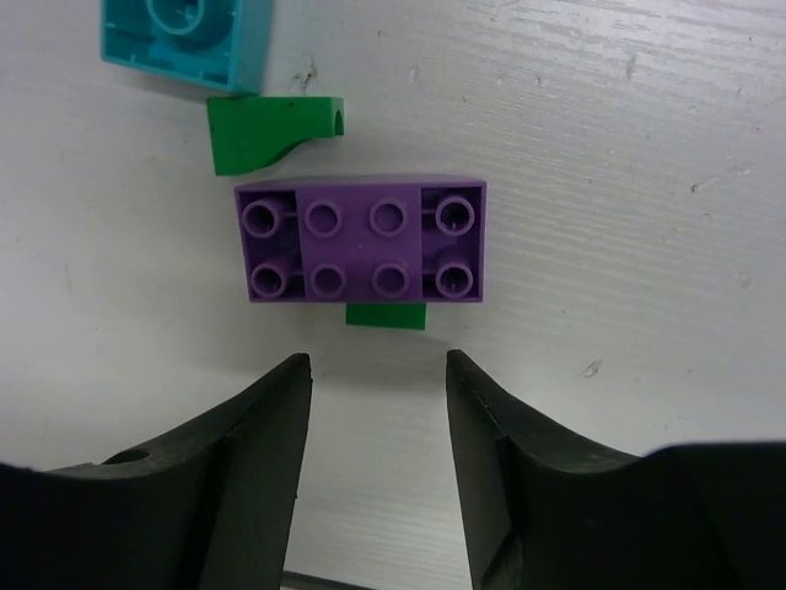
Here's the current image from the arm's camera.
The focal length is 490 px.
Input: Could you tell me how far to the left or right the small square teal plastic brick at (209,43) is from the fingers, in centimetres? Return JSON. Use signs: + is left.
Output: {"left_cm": 3.7}
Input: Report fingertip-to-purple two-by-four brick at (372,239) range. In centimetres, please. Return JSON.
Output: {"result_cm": 4.3}
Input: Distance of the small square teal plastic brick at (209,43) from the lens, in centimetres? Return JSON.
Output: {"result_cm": 11.1}
